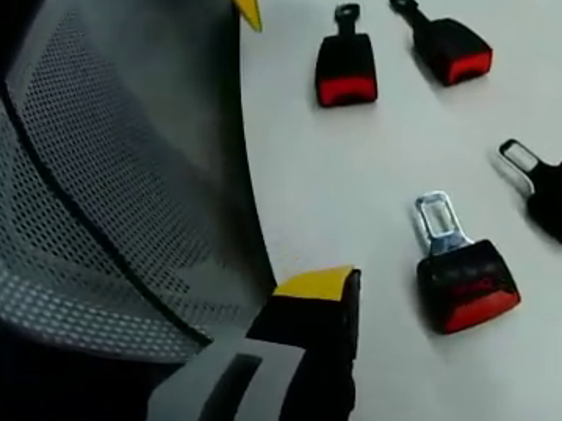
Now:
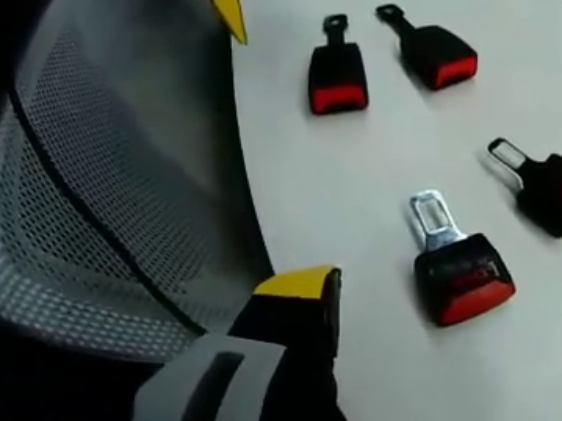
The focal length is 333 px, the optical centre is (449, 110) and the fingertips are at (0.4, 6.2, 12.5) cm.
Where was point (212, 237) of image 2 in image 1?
[211, 233]
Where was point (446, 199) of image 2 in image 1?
[453, 202]
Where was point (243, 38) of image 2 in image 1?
[258, 26]
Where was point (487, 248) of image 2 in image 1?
[494, 255]
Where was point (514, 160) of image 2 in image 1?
[526, 163]
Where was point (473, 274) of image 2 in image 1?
[478, 282]
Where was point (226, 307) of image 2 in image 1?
[224, 306]
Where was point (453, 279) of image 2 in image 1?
[457, 286]
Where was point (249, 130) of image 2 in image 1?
[254, 121]
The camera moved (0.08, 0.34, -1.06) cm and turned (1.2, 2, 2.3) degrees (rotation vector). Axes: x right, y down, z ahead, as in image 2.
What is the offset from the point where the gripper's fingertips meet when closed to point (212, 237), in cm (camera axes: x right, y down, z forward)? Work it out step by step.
Match in image 1: (211, 233)
Lens distortion: too large to triangulate
Depth by eye ≈ 17.1 cm
Right of the camera ≈ -16.1 cm
Down from the camera ≈ 8.5 cm
Offset = (right, down, depth) - fingertips = (-16.1, 8.5, 17.1) - (0.4, 6.2, 12.5) = (-16.5, 2.3, 4.6) cm
Between the fingers? no
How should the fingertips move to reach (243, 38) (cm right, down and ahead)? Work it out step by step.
Match in image 1: (258, 26)
Lens distortion: too large to triangulate
Depth by eye ≈ 24.4 cm
Right of the camera ≈ -17.9 cm
Down from the camera ≈ -6.3 cm
Offset = (right, down, depth) - fingertips = (-17.9, -6.3, 24.4) - (0.4, 6.2, 12.5) = (-18.3, -12.5, 11.9) cm
Between the fingers? no
